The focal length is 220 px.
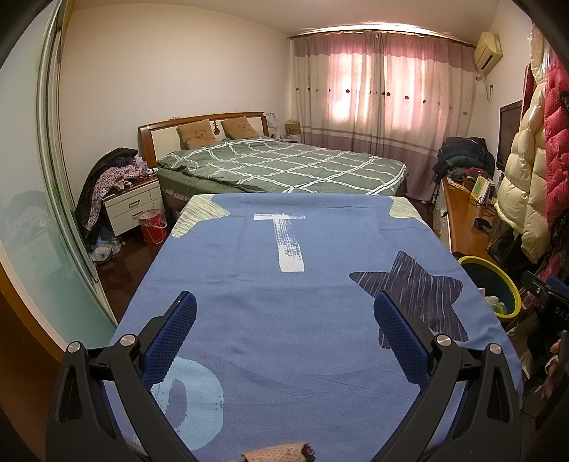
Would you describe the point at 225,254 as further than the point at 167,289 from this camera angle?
Yes

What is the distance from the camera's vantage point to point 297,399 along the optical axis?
0.168 meters

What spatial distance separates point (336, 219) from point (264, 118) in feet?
9.992

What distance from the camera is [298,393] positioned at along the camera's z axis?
175 mm

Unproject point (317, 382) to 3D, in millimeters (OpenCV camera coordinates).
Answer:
(35, 156, 186)

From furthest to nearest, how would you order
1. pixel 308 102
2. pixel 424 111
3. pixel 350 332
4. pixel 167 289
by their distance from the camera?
pixel 308 102
pixel 424 111
pixel 167 289
pixel 350 332

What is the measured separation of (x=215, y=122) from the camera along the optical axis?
239.0 cm

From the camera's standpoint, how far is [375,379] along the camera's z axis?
18.2cm

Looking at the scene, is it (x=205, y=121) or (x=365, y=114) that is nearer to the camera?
(x=205, y=121)

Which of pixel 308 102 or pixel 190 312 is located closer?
pixel 190 312

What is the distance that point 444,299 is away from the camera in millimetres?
270

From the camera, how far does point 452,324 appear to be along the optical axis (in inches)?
8.91

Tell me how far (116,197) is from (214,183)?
3.103 ft

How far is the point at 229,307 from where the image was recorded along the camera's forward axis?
10.76 inches

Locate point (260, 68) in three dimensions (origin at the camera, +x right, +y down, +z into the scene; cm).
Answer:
(-36.0, -245.7, 263.4)

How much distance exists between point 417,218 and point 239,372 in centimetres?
52.8

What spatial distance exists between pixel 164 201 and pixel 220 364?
6.627 feet

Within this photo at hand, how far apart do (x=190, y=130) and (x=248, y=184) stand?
1.418m

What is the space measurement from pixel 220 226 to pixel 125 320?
0.282 m

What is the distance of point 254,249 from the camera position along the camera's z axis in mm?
392

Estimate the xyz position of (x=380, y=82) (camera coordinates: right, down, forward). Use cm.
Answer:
(135.1, -208.7, 233.7)

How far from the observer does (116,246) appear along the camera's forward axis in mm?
1535

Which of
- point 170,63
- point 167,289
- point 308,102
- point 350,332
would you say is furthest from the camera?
point 308,102
